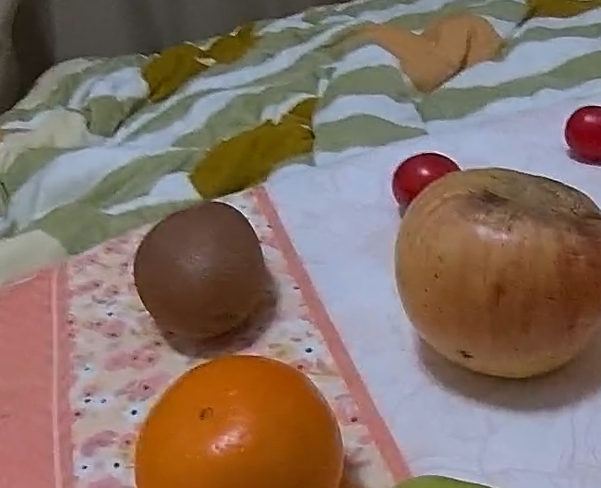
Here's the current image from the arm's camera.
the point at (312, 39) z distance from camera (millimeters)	1124
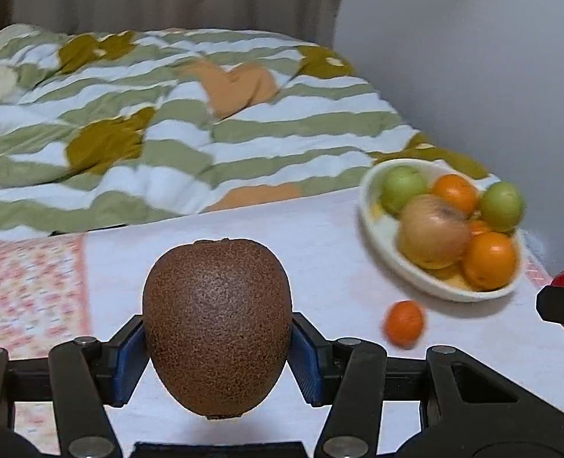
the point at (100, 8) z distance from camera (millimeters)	1187
